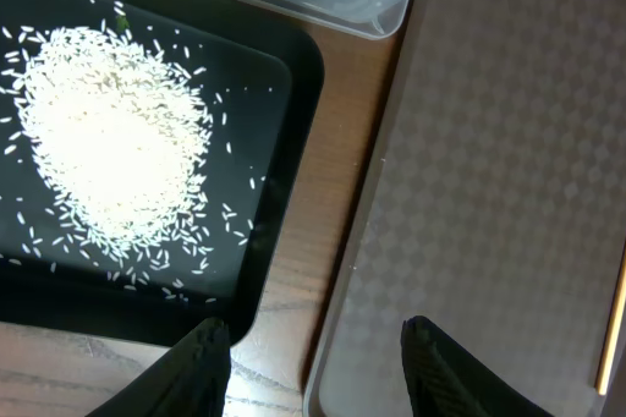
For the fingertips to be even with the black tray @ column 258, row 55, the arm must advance 7.3 inches.
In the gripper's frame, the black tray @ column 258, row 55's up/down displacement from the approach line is 1.7 inches up.
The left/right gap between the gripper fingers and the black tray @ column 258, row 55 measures 1.3 inches to the left.
